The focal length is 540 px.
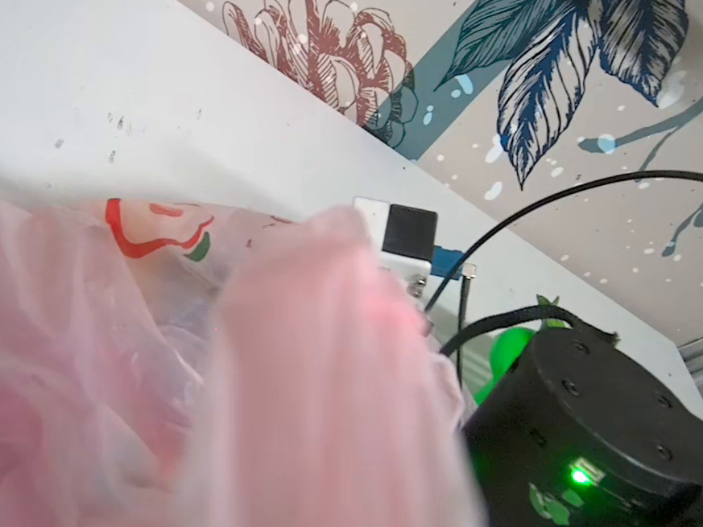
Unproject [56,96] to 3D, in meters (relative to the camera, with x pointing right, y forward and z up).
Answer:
(-0.218, 0.358, 0.116)

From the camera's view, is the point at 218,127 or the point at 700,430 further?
the point at 218,127

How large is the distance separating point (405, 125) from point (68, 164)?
0.45m

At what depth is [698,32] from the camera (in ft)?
2.12

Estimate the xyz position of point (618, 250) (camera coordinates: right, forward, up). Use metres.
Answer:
(0.354, 0.864, 0.023)

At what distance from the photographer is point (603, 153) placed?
750mm

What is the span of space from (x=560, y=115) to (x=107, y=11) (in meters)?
0.53

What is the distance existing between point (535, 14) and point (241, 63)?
0.32 metres

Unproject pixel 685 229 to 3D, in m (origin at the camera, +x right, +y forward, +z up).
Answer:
(0.424, 0.841, 0.049)

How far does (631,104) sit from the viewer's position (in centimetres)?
70.3

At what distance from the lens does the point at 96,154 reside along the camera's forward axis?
0.36 metres

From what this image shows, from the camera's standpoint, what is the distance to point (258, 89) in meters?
0.56

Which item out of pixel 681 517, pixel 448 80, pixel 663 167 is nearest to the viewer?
pixel 681 517

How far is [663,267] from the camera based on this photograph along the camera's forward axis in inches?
35.05

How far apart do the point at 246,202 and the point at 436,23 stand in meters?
0.31

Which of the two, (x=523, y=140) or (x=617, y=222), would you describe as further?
(x=617, y=222)

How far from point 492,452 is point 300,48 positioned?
1.663 feet

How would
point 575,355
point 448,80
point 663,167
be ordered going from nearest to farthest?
point 575,355 → point 448,80 → point 663,167

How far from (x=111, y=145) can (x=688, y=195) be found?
2.390 ft

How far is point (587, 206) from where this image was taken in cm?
80.7

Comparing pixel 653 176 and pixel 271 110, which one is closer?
pixel 271 110

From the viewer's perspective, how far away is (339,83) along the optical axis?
0.65m

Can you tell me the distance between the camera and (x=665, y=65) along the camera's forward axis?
67.3 cm
